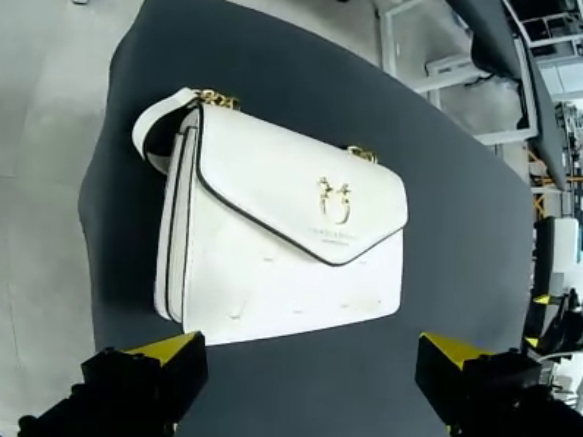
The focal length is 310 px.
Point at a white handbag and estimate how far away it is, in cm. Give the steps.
Position in the image: (279, 242)
Opposite edges: (262, 122), (292, 332)
Apparent size = sqrt((292 - 262)**2 + (332 - 122)**2) = 212 px
Physical size ~ 13.1 cm
Distance from the camera = focal length * physical size / apparent size = 310 * 13.1 / 212 = 19.2 cm
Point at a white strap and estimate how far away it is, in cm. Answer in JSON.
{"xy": [185, 96], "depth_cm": 17.2}
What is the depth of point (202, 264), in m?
0.149
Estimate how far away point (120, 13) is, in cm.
73.2
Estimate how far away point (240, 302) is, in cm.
16.3
